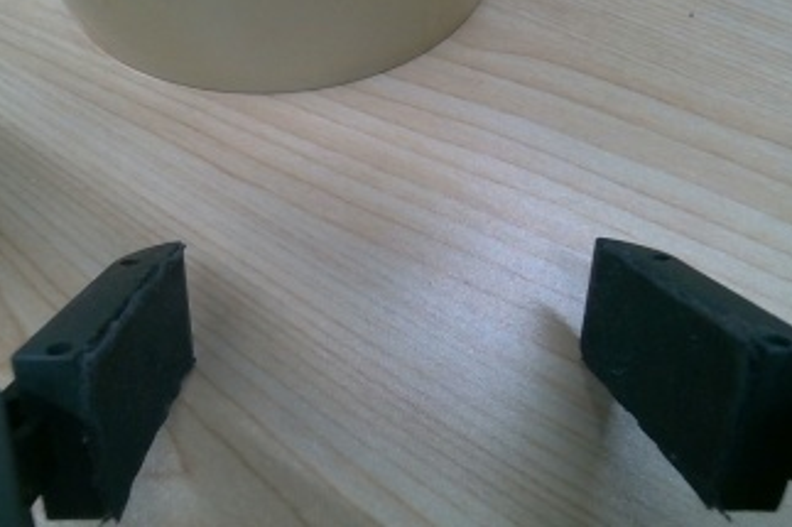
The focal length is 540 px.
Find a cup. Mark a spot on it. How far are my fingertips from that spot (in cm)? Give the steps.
Where the fingertips would meet: pixel (384, 263), depth ≈ 11.2 cm
Cup: pixel (236, 15), depth ≈ 11.4 cm
Forward = object depth - fingertip depth = 11.4 - 11.2 = 0.2 cm
Right of the fingertips ≈ -3.1 cm
Down from the fingertips ≈ -5.3 cm
Straight-line distance = sqrt(forward^2 + right^2 + down^2) = sqrt(0.2^2 + (-3.1)^2 + (-5.3)^2) = 6.1 cm
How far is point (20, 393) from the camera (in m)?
0.06
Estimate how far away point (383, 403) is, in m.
0.10
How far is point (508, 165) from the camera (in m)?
0.12
